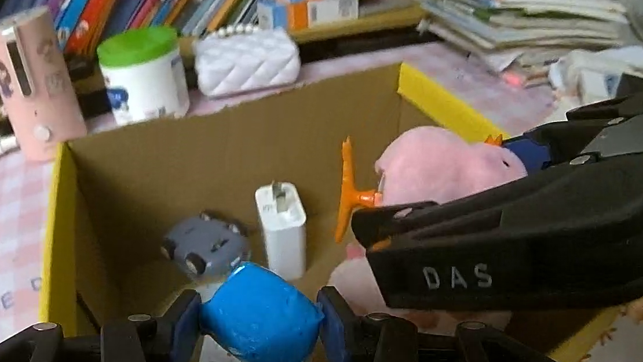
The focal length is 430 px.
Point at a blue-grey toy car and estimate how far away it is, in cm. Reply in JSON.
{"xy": [204, 245], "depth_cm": 26.6}
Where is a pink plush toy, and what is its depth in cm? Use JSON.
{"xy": [429, 163], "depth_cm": 16.1}
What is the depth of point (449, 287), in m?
0.099
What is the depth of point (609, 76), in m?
0.421
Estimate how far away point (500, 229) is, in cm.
8.6
